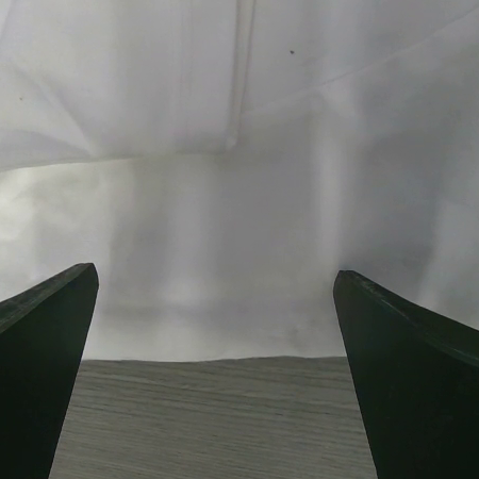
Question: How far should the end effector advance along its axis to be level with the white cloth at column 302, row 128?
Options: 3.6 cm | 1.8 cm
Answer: 3.6 cm

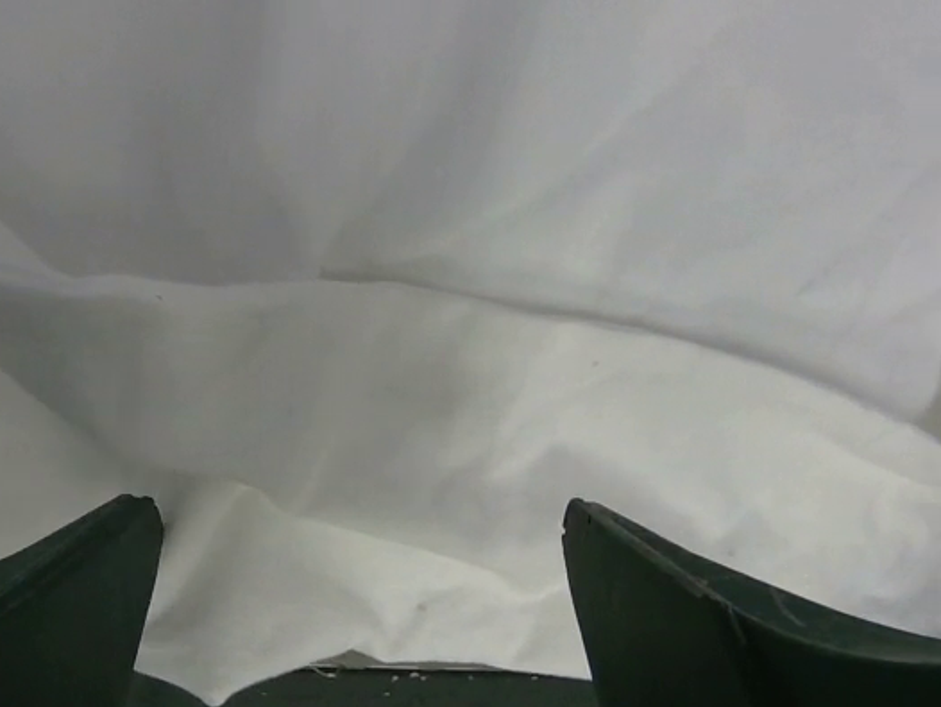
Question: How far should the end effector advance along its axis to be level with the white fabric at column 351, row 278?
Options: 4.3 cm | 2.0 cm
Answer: 4.3 cm

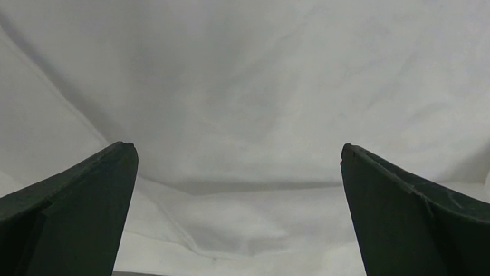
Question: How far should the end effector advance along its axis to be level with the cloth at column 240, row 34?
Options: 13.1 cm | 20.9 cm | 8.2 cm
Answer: 8.2 cm

